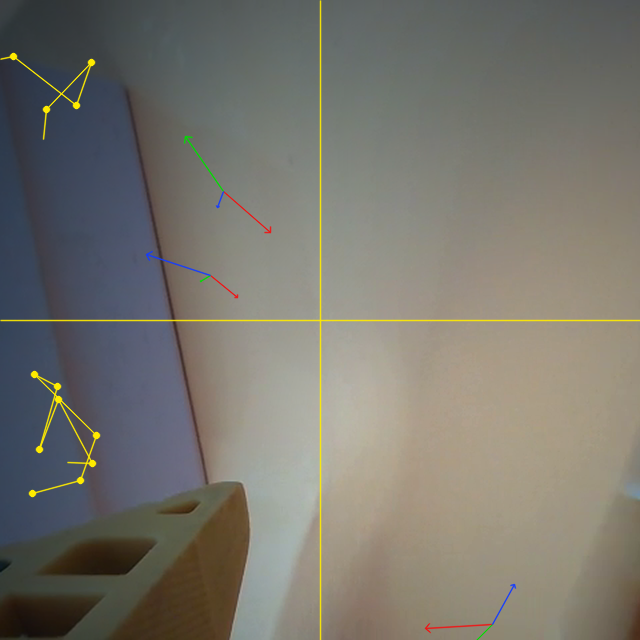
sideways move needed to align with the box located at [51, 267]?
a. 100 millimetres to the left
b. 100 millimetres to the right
a

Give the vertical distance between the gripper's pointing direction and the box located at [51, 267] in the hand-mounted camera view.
18 millimetres up

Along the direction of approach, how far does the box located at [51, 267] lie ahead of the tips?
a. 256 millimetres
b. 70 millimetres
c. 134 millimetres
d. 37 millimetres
b

